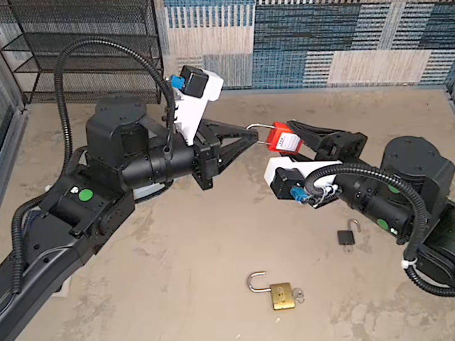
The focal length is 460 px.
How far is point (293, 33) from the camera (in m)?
1.151
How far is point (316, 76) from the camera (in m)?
1.259
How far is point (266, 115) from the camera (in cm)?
120.0
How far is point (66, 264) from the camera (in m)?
0.478
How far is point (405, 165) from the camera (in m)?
0.474
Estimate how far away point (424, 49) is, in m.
1.195
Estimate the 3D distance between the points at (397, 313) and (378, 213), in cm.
43.1
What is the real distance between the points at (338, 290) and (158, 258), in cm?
36.4
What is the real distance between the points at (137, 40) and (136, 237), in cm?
49.3
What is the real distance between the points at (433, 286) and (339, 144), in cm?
18.4
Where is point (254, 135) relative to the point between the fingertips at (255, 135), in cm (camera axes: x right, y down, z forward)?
-0.3, 0.0, -0.6
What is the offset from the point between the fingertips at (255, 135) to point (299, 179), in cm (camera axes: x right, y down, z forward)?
5.6, 5.7, -3.4
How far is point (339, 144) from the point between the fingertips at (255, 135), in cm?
12.6
